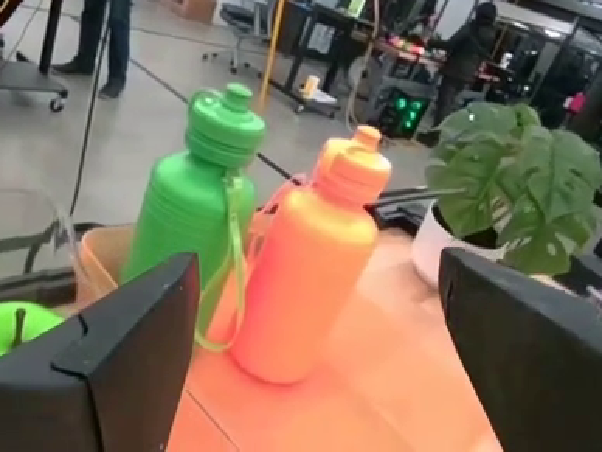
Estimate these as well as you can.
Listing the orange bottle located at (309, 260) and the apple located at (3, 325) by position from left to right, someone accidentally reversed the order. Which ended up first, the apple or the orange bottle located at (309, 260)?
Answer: the orange bottle
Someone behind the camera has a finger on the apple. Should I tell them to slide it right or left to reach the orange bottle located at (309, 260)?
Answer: right
